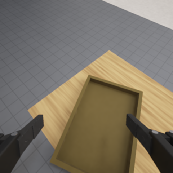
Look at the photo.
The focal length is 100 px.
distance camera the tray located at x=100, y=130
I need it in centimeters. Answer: About 19.3 centimeters.
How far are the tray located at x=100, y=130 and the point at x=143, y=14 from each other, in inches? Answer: Around 110.8 inches.
